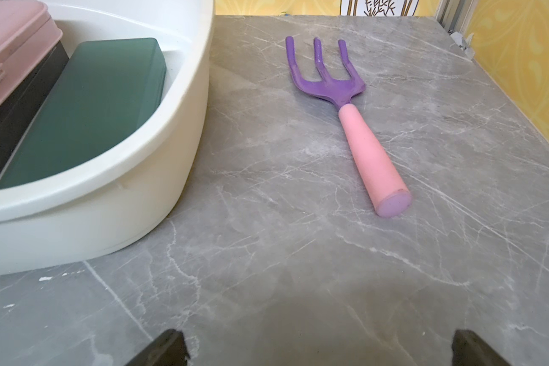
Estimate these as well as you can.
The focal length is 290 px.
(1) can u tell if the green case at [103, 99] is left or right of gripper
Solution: left
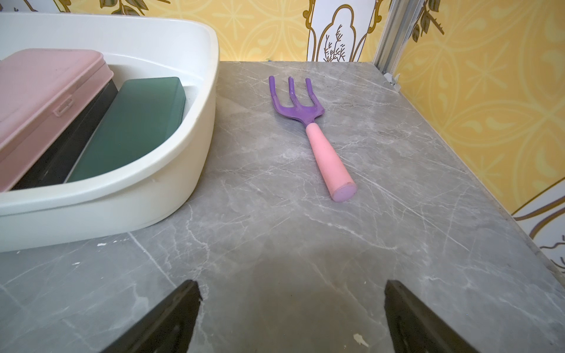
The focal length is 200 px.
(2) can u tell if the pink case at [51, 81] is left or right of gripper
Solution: left
